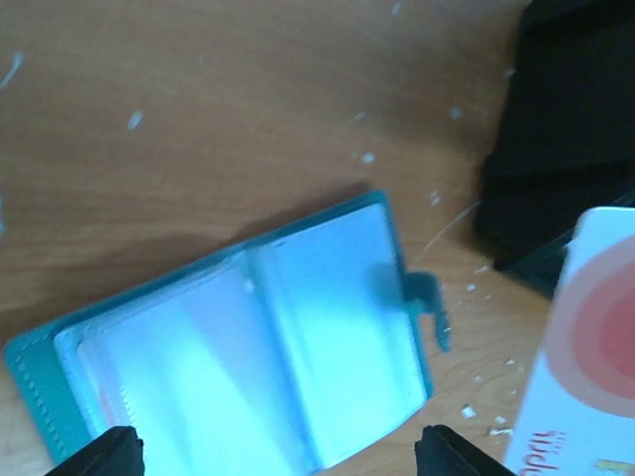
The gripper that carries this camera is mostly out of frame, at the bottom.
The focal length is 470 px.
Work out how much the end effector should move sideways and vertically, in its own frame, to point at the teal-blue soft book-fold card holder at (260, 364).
Left: 0.6 centimeters, down: 2.5 centimeters.
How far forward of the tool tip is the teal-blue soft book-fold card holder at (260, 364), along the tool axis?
Around 6.9 centimeters.
